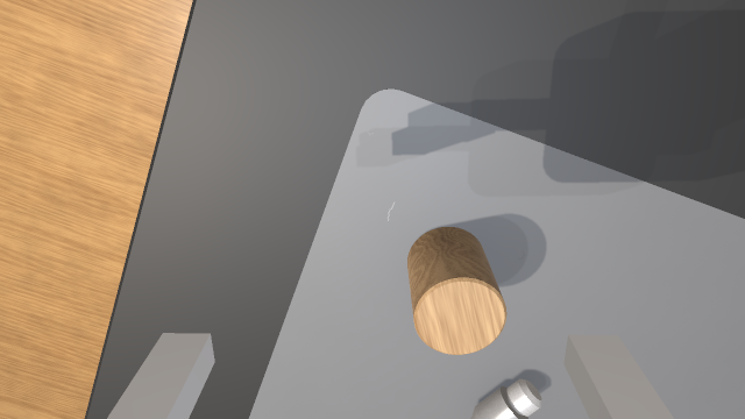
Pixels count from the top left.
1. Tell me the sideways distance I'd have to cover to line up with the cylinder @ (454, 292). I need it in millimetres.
Lining my fingers up with the cylinder @ (454, 292) takes a sideways move of 28 millimetres to the right.
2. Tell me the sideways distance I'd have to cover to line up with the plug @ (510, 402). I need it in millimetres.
Lining my fingers up with the plug @ (510, 402) takes a sideways move of 69 millimetres to the right.
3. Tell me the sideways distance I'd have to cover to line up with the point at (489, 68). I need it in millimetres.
Lining my fingers up with the point at (489, 68) takes a sideways move of 45 millimetres to the right.
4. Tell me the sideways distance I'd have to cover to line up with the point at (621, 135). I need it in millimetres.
Lining my fingers up with the point at (621, 135) takes a sideways move of 109 millimetres to the right.
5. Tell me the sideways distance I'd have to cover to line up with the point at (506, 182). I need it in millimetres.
Lining my fingers up with the point at (506, 182) takes a sideways move of 58 millimetres to the right.
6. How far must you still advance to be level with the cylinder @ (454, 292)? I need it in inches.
Projected onto the approach axis, the distance from the fingertips to the cylinder @ (454, 292) comes to 2.9 inches.
